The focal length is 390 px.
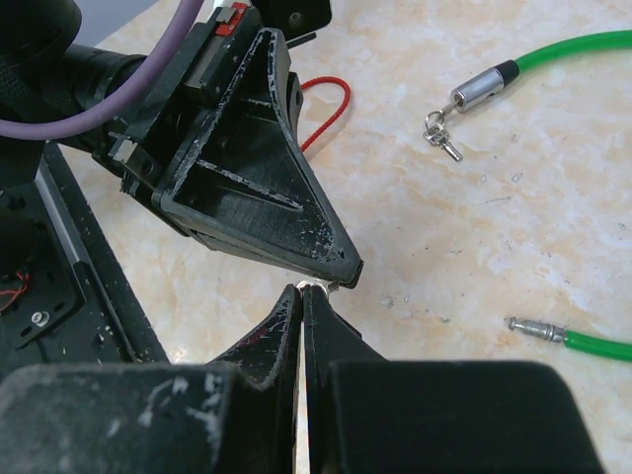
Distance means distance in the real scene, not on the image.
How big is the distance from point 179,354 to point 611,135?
1.275 ft

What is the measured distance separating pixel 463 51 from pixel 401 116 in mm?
94

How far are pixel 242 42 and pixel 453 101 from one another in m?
0.23

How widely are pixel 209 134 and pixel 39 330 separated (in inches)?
11.55

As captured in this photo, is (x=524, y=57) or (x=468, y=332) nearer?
(x=468, y=332)

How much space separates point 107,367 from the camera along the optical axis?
34mm

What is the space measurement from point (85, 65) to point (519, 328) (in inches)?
11.64

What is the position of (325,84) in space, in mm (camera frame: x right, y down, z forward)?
(10, -159, 393)

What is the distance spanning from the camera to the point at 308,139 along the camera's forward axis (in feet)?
1.17

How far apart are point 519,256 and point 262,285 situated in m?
0.20

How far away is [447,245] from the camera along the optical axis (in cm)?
29.9

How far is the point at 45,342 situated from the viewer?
0.34 meters

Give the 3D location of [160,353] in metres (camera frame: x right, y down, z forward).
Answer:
(-0.128, 0.093, 0.318)

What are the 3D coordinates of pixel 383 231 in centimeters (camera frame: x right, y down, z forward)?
(5.5, -0.7, 31.5)

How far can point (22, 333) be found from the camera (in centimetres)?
34.0

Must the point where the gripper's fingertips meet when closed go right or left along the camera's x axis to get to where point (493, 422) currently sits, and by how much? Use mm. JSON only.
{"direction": "right", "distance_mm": 18}

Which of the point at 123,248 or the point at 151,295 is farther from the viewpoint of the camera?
the point at 123,248

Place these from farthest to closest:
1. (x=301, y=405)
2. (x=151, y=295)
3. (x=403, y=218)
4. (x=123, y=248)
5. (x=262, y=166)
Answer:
1. (x=123, y=248)
2. (x=151, y=295)
3. (x=403, y=218)
4. (x=262, y=166)
5. (x=301, y=405)

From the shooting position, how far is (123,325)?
1.113 feet

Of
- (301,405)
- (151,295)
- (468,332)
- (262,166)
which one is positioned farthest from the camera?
(151,295)

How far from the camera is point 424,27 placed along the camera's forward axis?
395mm

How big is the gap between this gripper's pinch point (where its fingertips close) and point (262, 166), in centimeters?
5.9

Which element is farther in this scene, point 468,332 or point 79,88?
point 468,332

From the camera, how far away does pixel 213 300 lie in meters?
0.33

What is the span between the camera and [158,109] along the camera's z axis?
0.16 metres

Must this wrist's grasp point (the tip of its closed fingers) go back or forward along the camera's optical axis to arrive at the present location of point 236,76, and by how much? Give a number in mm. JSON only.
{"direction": "forward", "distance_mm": 22}

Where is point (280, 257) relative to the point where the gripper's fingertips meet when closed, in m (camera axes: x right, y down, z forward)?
(-0.010, -0.013, 0.006)
